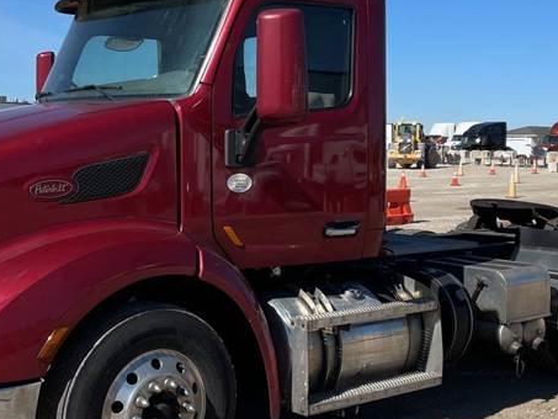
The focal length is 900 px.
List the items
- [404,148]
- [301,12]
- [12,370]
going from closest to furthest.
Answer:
[12,370] < [301,12] < [404,148]

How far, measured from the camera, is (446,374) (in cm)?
670

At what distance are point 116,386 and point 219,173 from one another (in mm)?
1169

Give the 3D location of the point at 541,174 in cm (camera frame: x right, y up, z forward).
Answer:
(1269, 171, 4359)

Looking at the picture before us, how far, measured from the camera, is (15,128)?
4154 mm

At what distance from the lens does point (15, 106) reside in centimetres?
501

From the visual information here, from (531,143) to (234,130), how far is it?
214 feet

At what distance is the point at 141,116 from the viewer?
4292 mm

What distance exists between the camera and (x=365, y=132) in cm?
510

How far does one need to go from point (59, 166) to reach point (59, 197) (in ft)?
0.46

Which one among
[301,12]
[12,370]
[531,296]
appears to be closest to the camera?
[12,370]

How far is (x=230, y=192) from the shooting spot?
4540mm

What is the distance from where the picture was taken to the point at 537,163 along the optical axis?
5498 cm

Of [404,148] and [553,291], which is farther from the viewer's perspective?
[404,148]

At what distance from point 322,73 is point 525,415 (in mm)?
2577

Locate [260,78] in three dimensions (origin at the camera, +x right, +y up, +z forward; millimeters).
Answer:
(-88, 623, 4255)

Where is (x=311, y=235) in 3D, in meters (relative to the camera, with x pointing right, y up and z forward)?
(0.18, -0.14, 4.92)

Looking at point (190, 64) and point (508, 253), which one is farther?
point (508, 253)

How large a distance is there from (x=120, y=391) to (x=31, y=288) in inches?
26.4

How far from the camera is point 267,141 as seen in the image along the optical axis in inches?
183

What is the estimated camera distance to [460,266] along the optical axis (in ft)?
19.8

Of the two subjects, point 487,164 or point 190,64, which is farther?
point 487,164

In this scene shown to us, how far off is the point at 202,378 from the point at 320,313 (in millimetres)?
759
